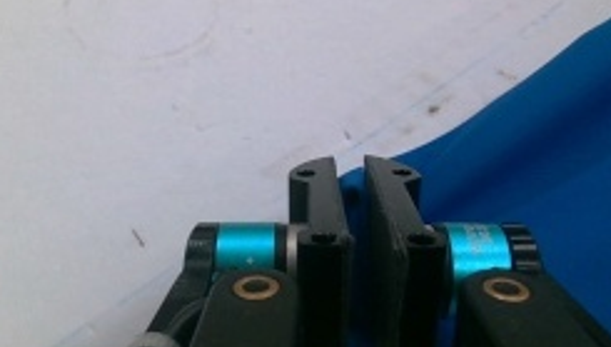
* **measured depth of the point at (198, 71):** 17.0 cm
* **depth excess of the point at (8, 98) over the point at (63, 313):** 3.5 cm
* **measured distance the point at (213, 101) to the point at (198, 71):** 1.3 cm
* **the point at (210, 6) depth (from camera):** 18.8 cm
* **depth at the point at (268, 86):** 16.9 cm
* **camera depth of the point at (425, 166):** 14.3 cm
